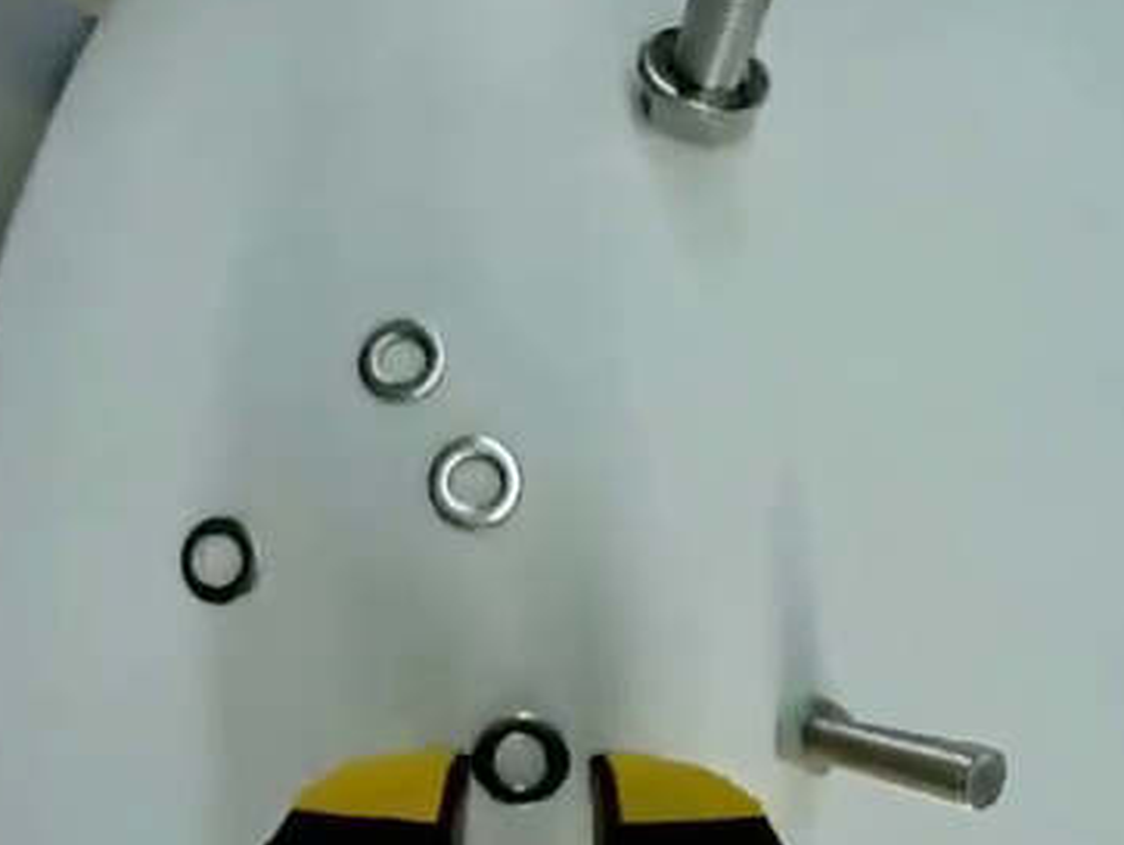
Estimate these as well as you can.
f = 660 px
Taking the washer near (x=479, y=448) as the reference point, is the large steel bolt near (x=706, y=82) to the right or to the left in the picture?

right

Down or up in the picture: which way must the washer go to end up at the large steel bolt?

up

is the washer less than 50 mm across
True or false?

true

